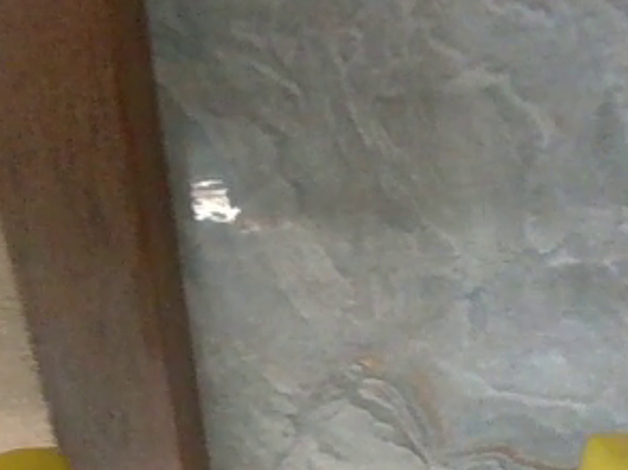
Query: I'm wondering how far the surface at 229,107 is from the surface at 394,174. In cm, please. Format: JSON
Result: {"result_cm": 2.1}
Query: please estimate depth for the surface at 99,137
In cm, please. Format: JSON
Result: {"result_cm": 8.5}
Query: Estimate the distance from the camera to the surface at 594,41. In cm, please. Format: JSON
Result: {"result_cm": 9.2}
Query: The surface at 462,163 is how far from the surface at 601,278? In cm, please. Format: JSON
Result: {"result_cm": 2.6}
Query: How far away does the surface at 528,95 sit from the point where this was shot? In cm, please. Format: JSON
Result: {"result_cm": 9.5}
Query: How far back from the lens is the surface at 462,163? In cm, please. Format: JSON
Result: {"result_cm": 9.9}
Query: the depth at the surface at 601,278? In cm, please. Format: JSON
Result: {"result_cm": 10.8}
